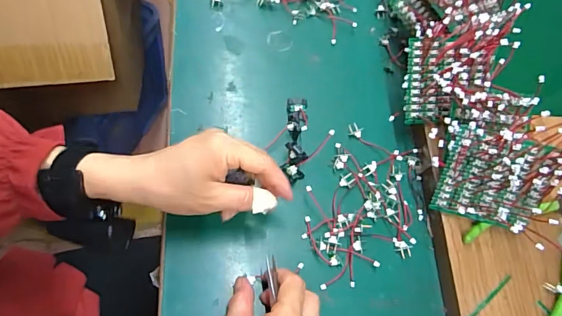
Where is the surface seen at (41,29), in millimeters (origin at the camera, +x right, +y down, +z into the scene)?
(-301, -161, 529)

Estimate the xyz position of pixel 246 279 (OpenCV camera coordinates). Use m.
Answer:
(-0.030, 0.105, 0.354)

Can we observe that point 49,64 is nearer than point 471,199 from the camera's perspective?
No

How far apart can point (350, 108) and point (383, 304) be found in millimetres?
203

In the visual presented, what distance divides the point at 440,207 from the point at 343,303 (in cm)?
12.5

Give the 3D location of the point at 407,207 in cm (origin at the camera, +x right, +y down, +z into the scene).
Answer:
(12.7, 4.9, 41.1)

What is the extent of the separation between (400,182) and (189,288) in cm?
23.0

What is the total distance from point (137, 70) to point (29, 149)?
47.6 centimetres

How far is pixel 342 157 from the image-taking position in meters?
0.423

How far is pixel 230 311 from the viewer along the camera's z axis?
319 mm

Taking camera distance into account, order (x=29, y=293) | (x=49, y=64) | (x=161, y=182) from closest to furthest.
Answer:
1. (x=161, y=182)
2. (x=29, y=293)
3. (x=49, y=64)

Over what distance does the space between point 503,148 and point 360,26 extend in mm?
236

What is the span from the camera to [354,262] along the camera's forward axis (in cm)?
38.0

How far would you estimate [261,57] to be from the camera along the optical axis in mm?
469

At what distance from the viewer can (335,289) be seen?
1.210ft

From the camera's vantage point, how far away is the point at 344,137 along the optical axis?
43.4 centimetres

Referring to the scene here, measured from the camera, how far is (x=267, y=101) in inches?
17.46

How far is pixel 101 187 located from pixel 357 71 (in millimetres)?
300

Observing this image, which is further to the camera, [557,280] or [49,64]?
[49,64]

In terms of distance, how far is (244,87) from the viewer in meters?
0.450

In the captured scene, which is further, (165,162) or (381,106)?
(381,106)

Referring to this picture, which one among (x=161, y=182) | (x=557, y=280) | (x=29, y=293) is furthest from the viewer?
(x=29, y=293)

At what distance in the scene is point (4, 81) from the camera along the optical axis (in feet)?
1.713
